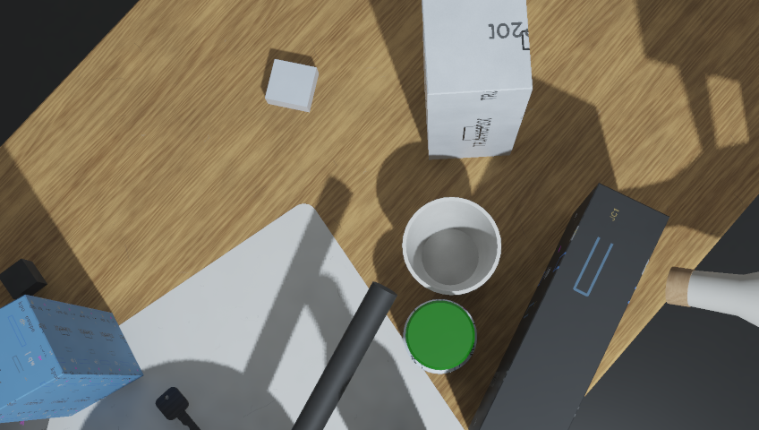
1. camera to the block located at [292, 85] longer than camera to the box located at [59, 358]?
yes
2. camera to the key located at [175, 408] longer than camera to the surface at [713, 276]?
yes
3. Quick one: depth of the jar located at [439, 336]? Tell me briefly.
That's 82.9 centimetres.
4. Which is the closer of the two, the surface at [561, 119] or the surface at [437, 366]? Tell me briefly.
The surface at [437, 366] is the nearer one.
